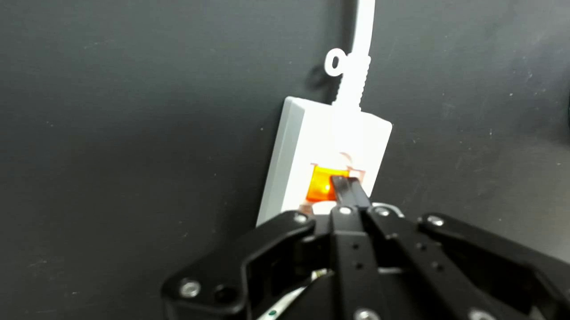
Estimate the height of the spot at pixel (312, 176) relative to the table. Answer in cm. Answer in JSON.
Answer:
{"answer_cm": 3.7}
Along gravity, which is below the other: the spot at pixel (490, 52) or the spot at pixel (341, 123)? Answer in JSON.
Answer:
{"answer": "spot at pixel (490, 52)"}
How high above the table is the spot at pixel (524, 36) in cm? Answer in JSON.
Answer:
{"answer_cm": 0.0}
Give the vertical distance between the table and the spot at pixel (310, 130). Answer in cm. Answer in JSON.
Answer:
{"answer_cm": 3.8}
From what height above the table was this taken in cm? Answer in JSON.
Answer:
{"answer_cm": 18.2}
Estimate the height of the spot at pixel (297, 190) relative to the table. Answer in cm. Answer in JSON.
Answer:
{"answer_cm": 3.7}
